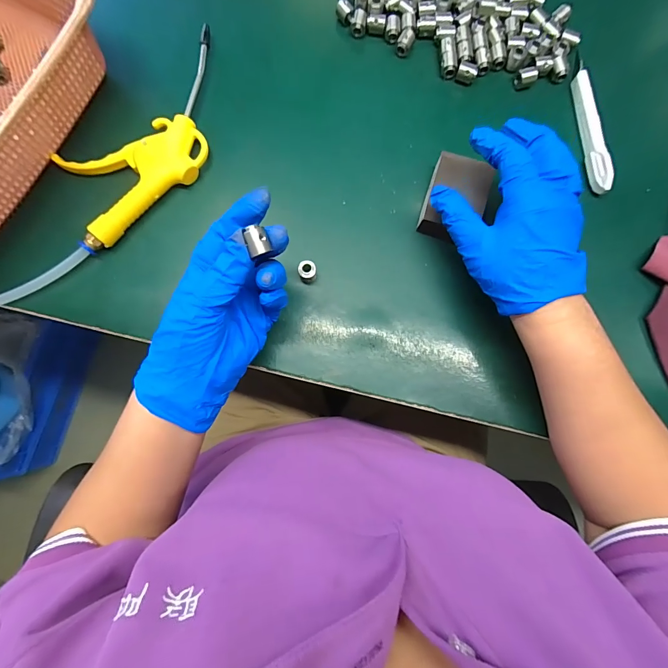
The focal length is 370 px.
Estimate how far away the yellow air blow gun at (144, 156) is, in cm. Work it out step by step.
Edges: (54, 164), (210, 31)
Physical span parallel to the image plane ≈ 19.1 cm
Span in the image = √((210 − 54)² + (164 − 31)²) = 205 px
Depth = focal length × physical span ÷ span in the image = 370 × 19.1 ÷ 205 = 34.5 cm
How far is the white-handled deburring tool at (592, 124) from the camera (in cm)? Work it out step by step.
Edges: (577, 50), (606, 194)
Physical span parallel to the image plane ≈ 13.8 cm
Span in the image = √((606 − 577)² + (194 − 50)²) = 147 px
Depth = focal length × physical span ÷ span in the image = 370 × 13.8 ÷ 147 = 34.7 cm
